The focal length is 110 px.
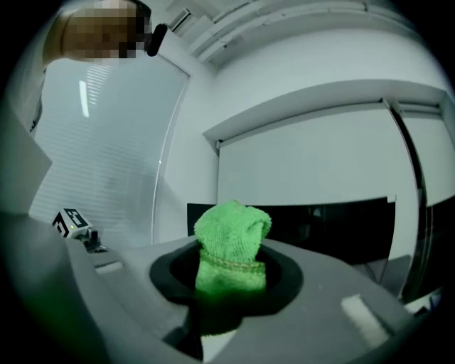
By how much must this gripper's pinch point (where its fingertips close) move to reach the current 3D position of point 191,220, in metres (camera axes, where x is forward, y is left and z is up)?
(0.296, 0.139, -0.102)

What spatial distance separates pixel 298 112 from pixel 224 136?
580 mm

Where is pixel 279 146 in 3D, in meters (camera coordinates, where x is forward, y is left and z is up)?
(0.596, -0.305, 0.207)

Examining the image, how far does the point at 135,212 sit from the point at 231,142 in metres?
0.79

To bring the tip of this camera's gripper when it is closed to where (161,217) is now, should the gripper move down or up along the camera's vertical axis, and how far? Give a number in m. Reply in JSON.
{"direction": "down", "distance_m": 0.147}

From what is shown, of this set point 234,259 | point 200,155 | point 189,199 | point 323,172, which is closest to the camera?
point 234,259

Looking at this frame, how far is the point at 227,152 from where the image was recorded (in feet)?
2.76

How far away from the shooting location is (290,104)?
51.1 centimetres

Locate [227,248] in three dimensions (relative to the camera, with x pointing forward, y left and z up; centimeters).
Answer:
(6.5, 0.1, -4.5)

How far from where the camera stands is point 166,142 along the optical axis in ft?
2.00

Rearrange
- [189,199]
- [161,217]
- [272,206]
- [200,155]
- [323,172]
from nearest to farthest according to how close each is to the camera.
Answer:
[272,206]
[323,172]
[161,217]
[189,199]
[200,155]

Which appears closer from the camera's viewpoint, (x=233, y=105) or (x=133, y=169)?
(x=133, y=169)

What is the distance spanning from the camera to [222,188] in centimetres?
79.6

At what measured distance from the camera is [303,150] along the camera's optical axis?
507 mm

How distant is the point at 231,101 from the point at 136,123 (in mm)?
672

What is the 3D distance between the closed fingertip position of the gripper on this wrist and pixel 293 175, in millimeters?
549

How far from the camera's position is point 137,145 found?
1.553 ft

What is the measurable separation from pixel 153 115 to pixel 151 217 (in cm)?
62.8

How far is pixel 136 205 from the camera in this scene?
44.3 centimetres

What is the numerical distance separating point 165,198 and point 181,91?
898 millimetres

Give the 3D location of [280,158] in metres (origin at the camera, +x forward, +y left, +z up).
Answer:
(0.576, -0.304, 0.128)

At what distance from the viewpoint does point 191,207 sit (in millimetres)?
411

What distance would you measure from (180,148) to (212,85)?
101.6 centimetres

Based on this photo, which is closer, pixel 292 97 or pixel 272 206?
pixel 272 206

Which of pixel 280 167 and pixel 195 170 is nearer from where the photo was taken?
pixel 280 167

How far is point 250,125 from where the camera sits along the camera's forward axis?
725 mm

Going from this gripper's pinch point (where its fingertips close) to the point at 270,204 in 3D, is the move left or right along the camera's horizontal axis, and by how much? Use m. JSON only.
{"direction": "right", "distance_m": 0.240}
